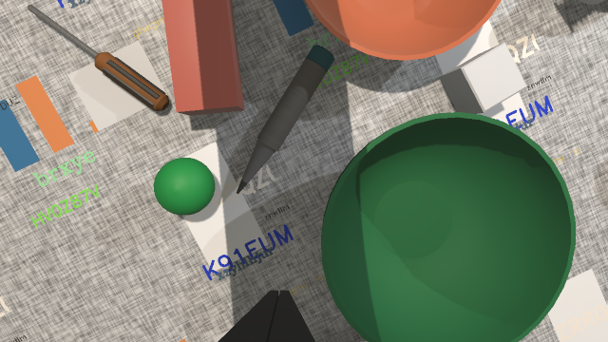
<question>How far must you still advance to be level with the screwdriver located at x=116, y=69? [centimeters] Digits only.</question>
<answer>9.4</answer>
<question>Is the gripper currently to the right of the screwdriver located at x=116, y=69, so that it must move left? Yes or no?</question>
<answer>yes</answer>
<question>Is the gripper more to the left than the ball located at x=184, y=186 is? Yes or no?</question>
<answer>no</answer>
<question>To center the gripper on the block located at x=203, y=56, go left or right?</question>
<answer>left</answer>
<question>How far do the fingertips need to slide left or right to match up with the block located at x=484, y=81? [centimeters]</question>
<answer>right: 12.8</answer>
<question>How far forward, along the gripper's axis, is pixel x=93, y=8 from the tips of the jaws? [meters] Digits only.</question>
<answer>0.107</answer>
